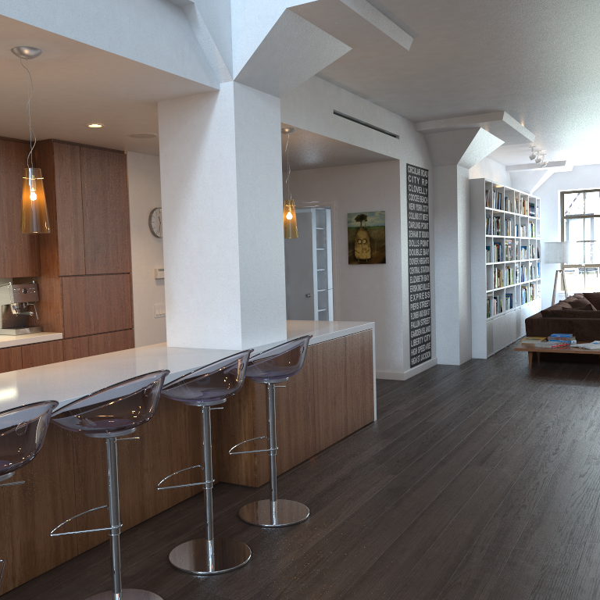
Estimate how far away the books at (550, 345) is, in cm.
839.7
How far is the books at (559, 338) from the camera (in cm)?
870.5
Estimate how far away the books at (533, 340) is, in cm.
881.7
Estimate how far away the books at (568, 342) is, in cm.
870.2
